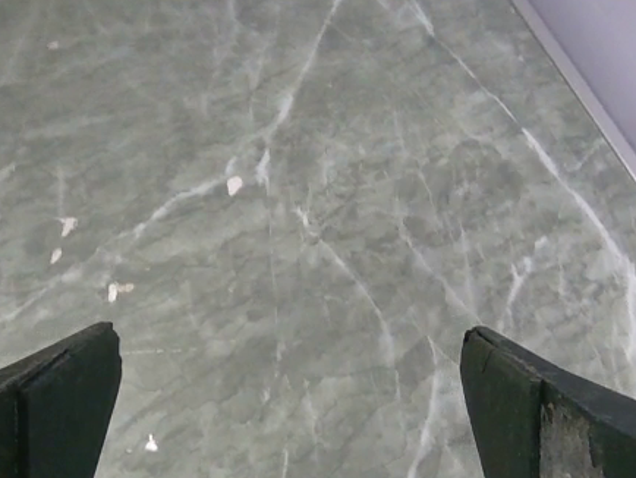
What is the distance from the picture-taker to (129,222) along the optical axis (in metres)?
0.26

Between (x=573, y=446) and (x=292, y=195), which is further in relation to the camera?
(x=292, y=195)

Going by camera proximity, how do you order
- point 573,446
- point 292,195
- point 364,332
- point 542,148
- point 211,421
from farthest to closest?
point 542,148 > point 292,195 > point 364,332 > point 211,421 > point 573,446

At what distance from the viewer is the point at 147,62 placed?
12.26 inches

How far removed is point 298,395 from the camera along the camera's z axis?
0.23 meters

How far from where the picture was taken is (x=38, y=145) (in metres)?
0.28

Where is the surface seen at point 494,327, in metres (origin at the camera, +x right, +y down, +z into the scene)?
(0.077, 0.039, 0.252)

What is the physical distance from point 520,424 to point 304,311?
15.0cm

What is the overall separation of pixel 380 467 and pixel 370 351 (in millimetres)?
47

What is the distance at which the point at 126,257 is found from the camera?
254mm

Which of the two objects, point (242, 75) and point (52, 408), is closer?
point (52, 408)

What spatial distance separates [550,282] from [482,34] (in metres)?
0.16

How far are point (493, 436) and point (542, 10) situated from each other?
363 millimetres

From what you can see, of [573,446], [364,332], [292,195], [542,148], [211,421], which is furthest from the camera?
[542,148]

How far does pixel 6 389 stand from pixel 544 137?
0.933 feet

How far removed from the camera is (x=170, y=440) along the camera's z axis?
0.22m

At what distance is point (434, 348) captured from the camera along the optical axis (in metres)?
0.24

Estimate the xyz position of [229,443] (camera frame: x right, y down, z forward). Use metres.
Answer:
(-0.034, 0.079, 0.219)

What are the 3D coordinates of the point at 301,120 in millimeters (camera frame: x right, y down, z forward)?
(-9, -60, 300)

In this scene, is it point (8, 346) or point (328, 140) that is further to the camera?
point (328, 140)

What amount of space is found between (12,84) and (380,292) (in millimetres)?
216

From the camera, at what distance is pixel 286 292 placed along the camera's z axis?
0.827ft

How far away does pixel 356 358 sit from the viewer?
0.24 metres
